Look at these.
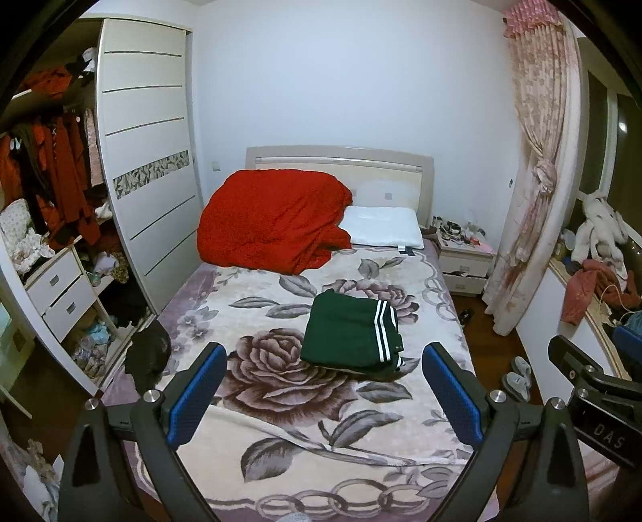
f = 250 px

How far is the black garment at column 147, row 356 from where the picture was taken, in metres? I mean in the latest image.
Approx. 0.627 m
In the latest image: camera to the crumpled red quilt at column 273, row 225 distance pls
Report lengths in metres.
Approx. 1.208 m
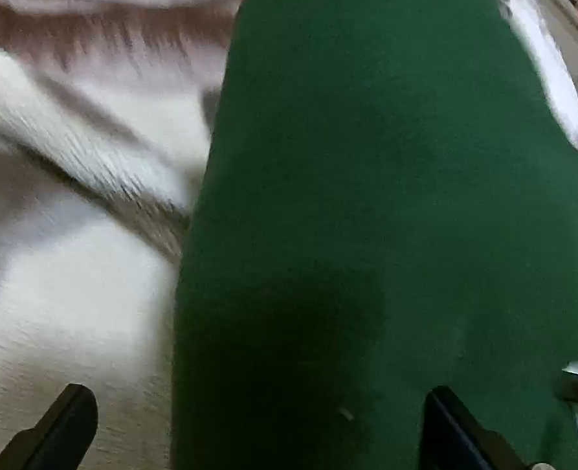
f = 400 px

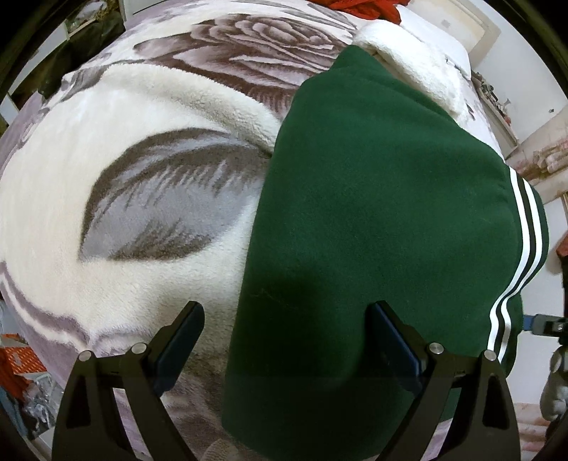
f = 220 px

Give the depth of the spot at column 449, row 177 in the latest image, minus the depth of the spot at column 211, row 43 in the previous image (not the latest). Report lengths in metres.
-0.078 m
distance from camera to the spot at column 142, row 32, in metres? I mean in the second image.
Approx. 0.200 m
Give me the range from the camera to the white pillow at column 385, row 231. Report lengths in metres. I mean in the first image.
Approx. 1.391 m
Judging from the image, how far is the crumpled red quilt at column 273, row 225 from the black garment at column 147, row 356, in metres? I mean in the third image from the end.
Approx. 0.846 m
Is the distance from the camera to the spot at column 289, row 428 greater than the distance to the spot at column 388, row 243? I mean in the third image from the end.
Nope
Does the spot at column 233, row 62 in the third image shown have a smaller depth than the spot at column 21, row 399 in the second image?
Nope
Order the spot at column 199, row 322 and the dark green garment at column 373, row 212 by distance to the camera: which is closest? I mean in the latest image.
The spot at column 199, row 322
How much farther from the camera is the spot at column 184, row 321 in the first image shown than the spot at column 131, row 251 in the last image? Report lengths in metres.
0.722 m
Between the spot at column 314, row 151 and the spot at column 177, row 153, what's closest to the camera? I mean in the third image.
The spot at column 314, row 151
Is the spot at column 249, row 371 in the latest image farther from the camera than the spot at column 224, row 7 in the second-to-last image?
Nope
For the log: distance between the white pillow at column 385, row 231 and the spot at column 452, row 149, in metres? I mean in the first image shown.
Approx. 0.798 m
